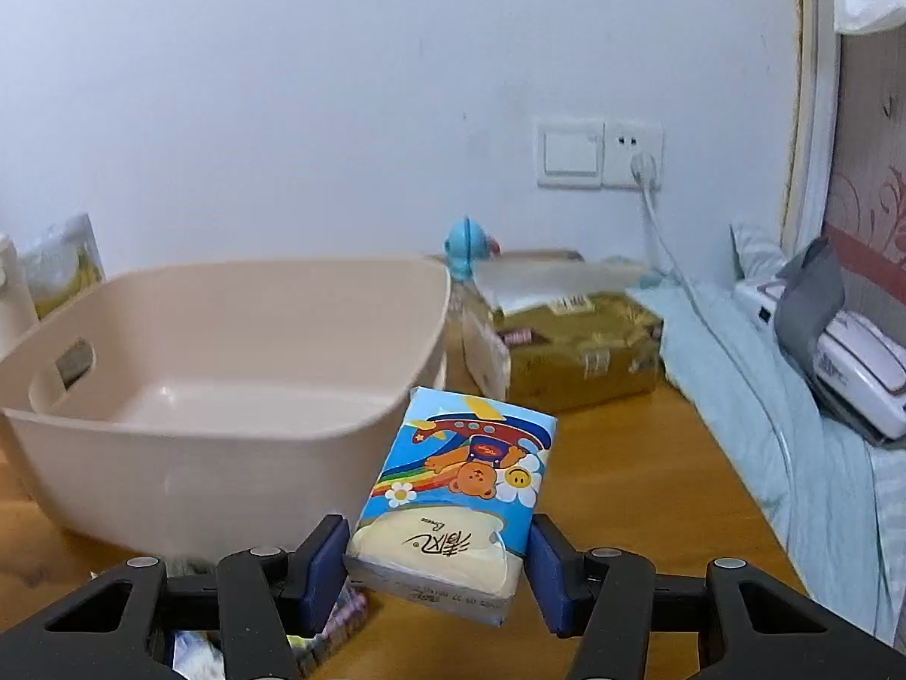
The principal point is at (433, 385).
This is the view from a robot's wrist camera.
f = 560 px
Q1. Suppose the camera sits at the origin with axes x right, y down, z forward. Where, in inches, is the small colourful pack?
A1. 0.1, 1.1, 5.0

Q2. Report x, y, z in inches for the blue figurine, relative to the camera, with axes x right, y down, z forward.
A2. 1.4, -6.7, 23.6

